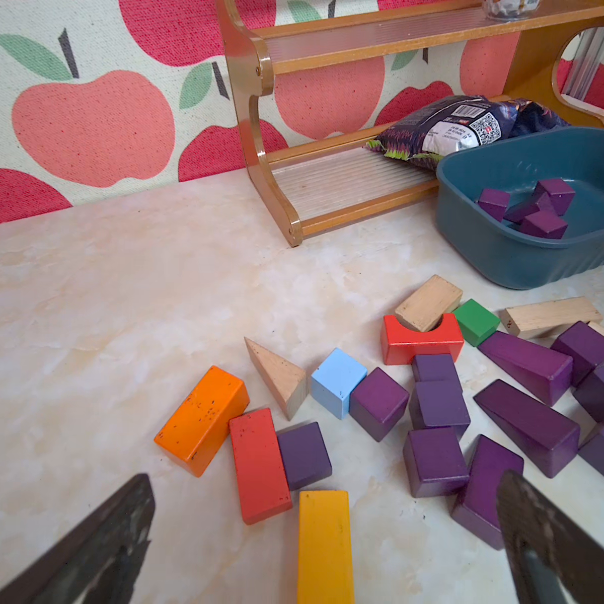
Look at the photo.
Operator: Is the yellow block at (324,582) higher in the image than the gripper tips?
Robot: No.
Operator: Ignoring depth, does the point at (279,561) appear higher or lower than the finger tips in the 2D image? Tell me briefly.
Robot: The point at (279,561) is lower in the 2D image.
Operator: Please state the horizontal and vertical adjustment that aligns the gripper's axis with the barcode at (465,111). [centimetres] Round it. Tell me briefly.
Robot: Shift 18cm to the right and 9cm up.
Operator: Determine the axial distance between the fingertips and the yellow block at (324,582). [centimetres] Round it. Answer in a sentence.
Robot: The yellow block at (324,582) lies ahead of the gripper tips, along the gripper axis, by 3cm.
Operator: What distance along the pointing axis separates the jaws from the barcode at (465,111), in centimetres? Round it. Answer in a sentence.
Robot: For the fingertips to be even with the barcode at (465,111), the arm must advance 40cm.
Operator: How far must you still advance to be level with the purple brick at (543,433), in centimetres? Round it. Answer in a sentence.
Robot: The axial distance from the jaws to the purple brick at (543,433) is 9cm.
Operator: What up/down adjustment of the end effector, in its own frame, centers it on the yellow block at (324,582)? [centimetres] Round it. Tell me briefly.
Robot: Go 11cm down.
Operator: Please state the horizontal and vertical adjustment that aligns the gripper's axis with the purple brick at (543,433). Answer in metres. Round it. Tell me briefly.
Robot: Go 0.14m to the right and 0.08m down.
